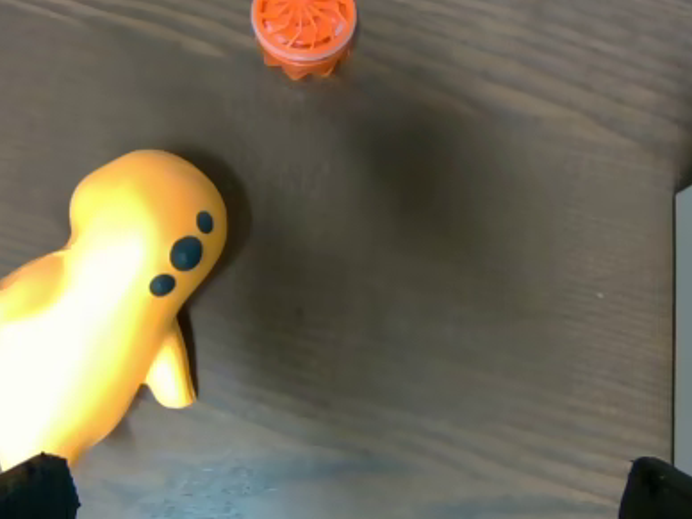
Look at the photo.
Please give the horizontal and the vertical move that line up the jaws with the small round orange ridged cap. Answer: Left: 0.018m; up: 0.070m
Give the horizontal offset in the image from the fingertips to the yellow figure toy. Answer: Left: 0.095m
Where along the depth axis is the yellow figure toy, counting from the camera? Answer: Roughly 0.210m
